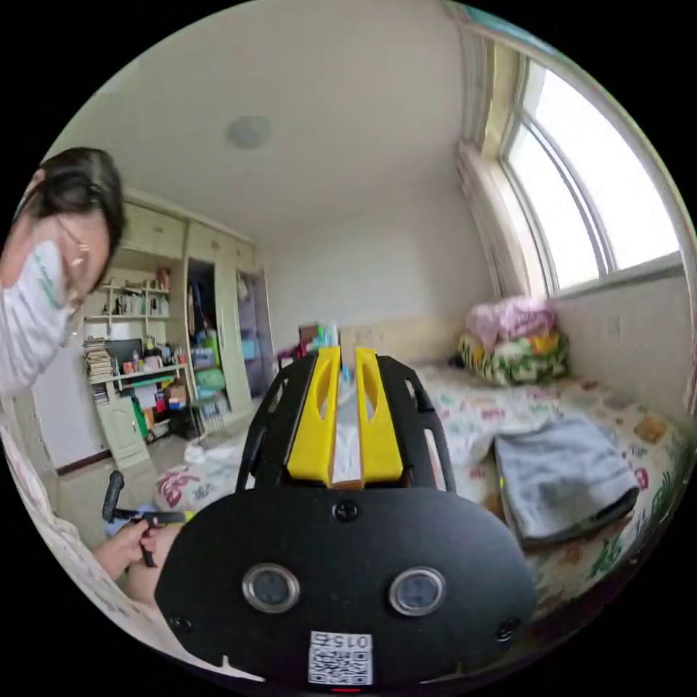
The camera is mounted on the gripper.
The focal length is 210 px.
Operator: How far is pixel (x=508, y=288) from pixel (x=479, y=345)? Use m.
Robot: 1.01
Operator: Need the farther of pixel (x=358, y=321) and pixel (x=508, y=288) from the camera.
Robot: pixel (x=358, y=321)
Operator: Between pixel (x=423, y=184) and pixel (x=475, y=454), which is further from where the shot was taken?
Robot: pixel (x=423, y=184)
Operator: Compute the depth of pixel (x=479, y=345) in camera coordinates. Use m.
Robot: 1.83
